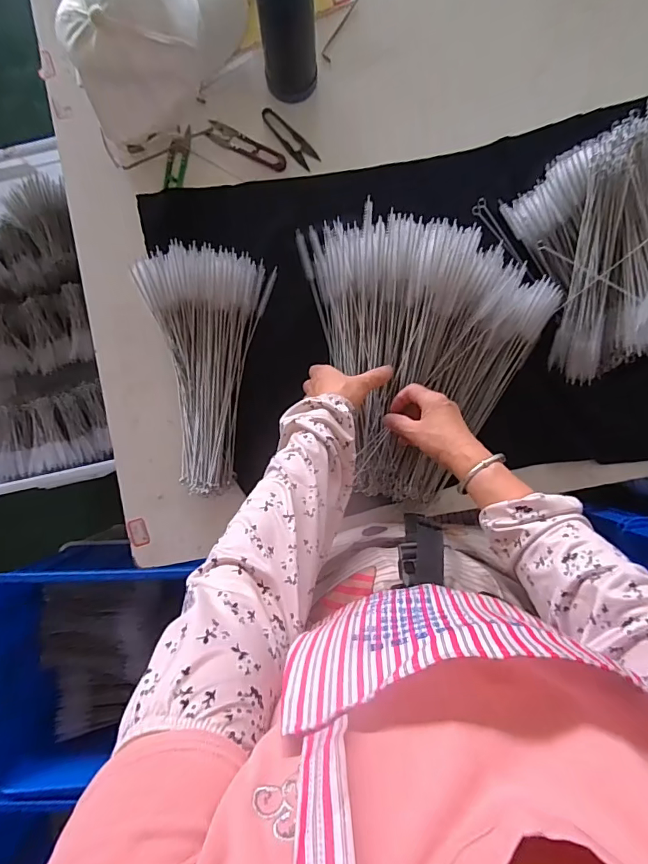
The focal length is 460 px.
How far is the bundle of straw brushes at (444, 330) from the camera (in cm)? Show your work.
Edge pixels: (406, 213), (406, 501)
Real size ≈ 35.5 cm
Size in the image = 501 - 213 = 288 px
Depth = focal length × real size / size in the image = 460 × 35.5 / 288 = 56.7 cm
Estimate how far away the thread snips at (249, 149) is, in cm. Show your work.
Edge pixels: (207, 127), (285, 168)
Real size ≈ 12.1 cm
Size in the image = √((285 - 207)² + (168 - 127)²) = 88 px
Depth = focal length × real size / size in the image = 460 × 12.1 / 88 = 63.2 cm
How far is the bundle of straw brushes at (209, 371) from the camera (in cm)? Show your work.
Edge pixels: (244, 254), (192, 493)
Real size ≈ 32.2 cm
Size in the image = √((244 - 192)² + (493 - 254)²) = 245 px
Depth = focal length × real size / size in the image = 460 × 32.2 / 245 = 60.5 cm
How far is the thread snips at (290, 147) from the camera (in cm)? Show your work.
Edge pixels: (264, 108), (318, 161)
Real size ≈ 10.4 cm
Size in the image = √((318 - 264)² + (161 - 108)²) = 76 px
Depth = focal length × real size / size in the image = 460 × 10.4 / 76 = 62.9 cm
